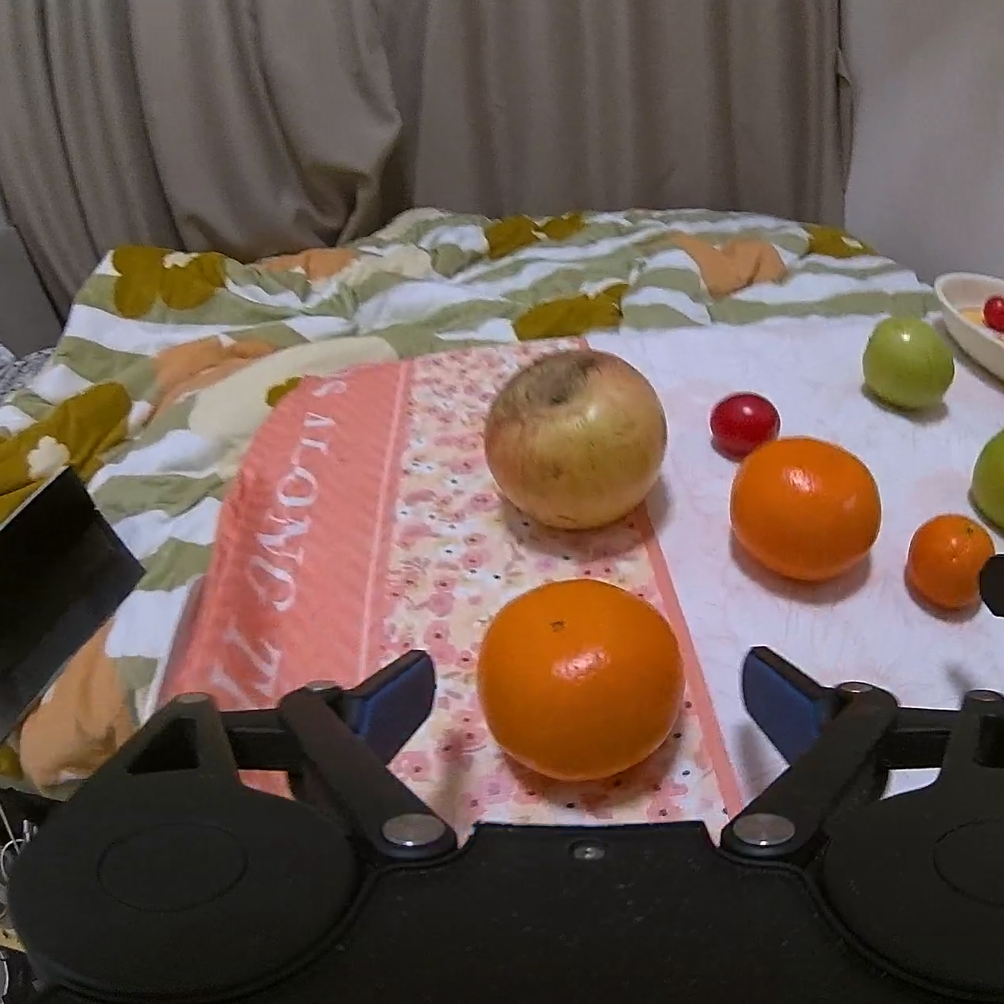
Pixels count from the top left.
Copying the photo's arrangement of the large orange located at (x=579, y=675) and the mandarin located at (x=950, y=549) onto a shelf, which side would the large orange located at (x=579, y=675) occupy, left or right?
Left.
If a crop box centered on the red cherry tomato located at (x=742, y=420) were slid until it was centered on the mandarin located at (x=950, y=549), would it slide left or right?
Right.
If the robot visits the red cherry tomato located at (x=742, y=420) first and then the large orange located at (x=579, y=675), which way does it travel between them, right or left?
Left.
